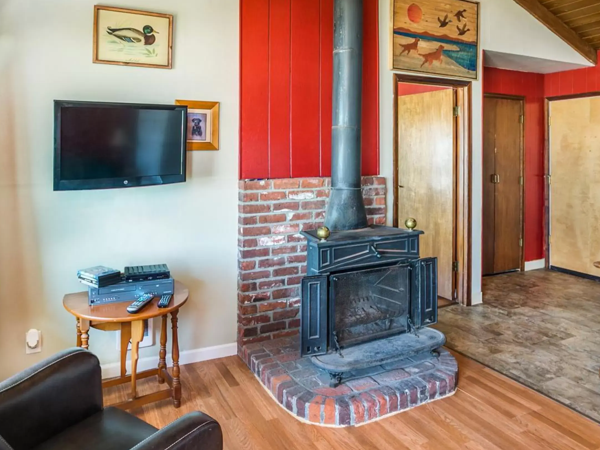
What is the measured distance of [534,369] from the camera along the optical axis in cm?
299

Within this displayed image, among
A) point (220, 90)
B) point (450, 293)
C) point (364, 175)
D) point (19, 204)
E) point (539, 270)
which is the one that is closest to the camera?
point (19, 204)

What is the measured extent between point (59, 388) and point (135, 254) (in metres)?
1.30

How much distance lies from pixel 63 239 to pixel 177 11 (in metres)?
1.45

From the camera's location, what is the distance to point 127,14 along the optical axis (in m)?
2.65

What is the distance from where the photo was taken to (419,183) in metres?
4.52

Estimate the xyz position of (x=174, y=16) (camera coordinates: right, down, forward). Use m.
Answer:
(-0.72, -1.20, 2.80)

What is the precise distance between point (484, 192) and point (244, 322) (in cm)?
331

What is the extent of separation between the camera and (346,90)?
9.71ft

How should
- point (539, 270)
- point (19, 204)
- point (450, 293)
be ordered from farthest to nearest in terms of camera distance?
point (539, 270), point (450, 293), point (19, 204)

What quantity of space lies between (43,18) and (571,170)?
5195mm

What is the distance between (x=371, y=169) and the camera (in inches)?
139

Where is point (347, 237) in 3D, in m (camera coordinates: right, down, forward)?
(0.27, 0.08, 2.76)

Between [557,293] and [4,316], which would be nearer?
[4,316]

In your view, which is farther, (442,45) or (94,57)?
(442,45)

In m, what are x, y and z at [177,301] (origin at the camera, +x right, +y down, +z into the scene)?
(-0.62, 0.39, 2.40)

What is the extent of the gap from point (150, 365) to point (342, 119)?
188cm

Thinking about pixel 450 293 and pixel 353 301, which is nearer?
pixel 353 301

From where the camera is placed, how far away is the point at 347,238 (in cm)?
274

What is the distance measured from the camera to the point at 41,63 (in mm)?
2474

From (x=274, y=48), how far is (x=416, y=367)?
211cm

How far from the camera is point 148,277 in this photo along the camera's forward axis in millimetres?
2436

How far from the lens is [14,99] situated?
242 centimetres
